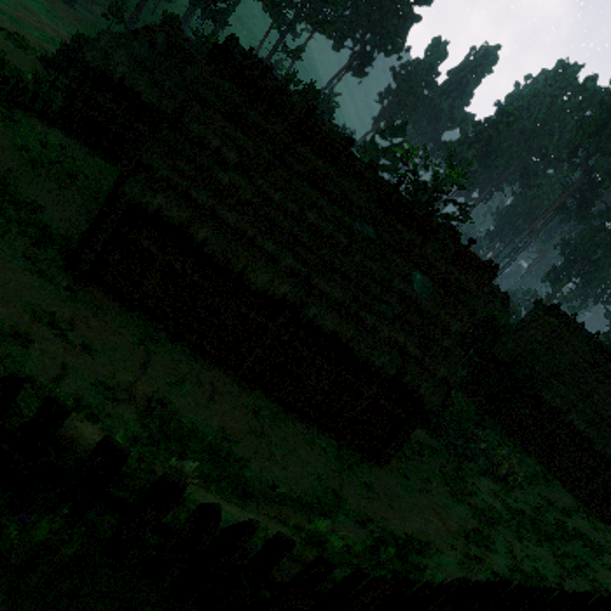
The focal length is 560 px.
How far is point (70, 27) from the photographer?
48946 millimetres

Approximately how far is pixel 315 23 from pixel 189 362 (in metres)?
64.2

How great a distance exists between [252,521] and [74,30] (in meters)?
52.9

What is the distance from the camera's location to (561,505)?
90.8 ft

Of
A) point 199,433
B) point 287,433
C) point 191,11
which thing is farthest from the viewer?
point 191,11

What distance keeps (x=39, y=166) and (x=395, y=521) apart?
1768 centimetres

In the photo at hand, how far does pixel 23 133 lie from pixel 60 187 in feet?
6.96

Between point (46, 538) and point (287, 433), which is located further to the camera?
point (287, 433)

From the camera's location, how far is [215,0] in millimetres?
66569

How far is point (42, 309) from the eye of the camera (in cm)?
1446

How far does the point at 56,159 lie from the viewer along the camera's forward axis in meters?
22.5

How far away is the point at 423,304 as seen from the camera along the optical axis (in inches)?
768

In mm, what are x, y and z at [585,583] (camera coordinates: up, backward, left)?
(-9826, -18203, -9844)

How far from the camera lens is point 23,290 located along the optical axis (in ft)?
48.1

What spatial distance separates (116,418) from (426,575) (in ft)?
25.0

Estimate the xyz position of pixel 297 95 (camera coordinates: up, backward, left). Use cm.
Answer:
(1392, -3930, 37)

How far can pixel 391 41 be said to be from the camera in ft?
264

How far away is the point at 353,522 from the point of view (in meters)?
14.5

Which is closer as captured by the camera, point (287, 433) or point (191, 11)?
point (287, 433)

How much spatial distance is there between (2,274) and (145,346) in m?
3.92

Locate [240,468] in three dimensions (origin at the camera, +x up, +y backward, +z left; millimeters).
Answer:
(-4104, -13591, 1579)

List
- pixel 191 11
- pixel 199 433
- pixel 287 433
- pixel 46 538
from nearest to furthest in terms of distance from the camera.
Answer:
pixel 46 538, pixel 199 433, pixel 287 433, pixel 191 11
